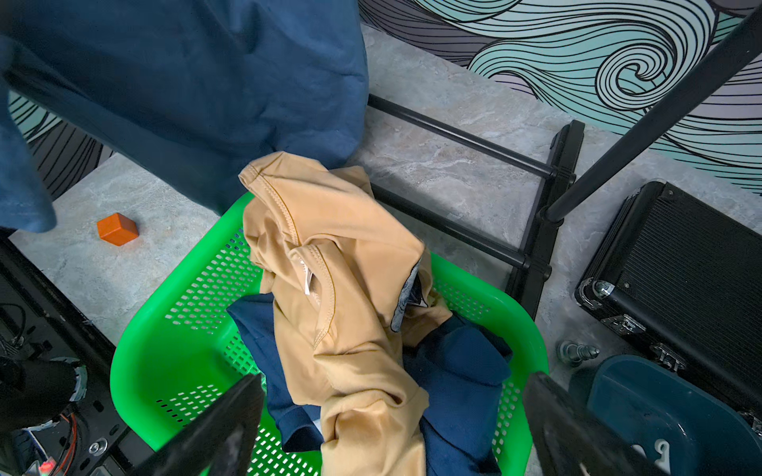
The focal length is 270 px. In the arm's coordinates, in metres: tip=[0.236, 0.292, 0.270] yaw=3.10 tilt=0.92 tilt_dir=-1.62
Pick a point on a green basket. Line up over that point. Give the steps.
Green basket: pixel (181, 357)
Going straight down, the gripper lands at: (388, 382)
Error right in the picture ≈ -0.232 m
Error up in the picture ≈ 0.016 m
Picture right, in the arm's axes = (cos(yaw), sin(yaw)) = (cos(3.10), sin(3.10)) = (-0.999, 0.042)
Picture up, in the arm's axes = (-sin(yaw), cos(yaw)) = (-0.042, -0.999)
Move = error right * picture right + error up * picture up = -0.232 * (-0.999, 0.042) + 0.016 * (-0.042, -0.999) = (0.231, -0.026) m
New position = tip + move = (0.236, 0.292) + (0.231, -0.026) = (0.467, 0.266) m
Length of the move = sqrt(0.231^2 + (-0.026)^2) = 0.232 m
Lined up before moving (within 0.02 m)? 0.232 >= 0.02, so no
